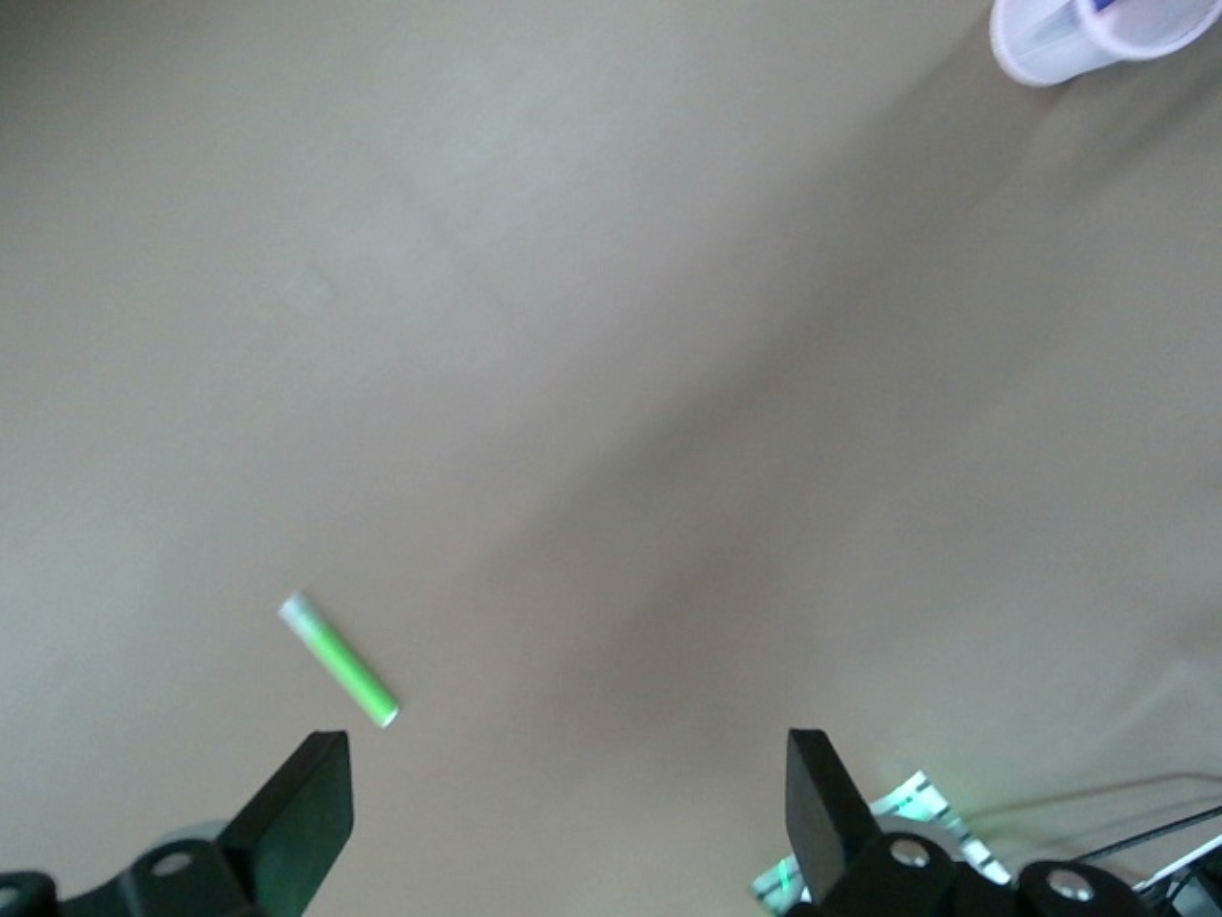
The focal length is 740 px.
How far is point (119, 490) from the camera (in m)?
0.540
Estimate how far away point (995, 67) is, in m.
0.474
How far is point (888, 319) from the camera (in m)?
0.520
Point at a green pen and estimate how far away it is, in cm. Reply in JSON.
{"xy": [312, 629], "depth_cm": 56.6}
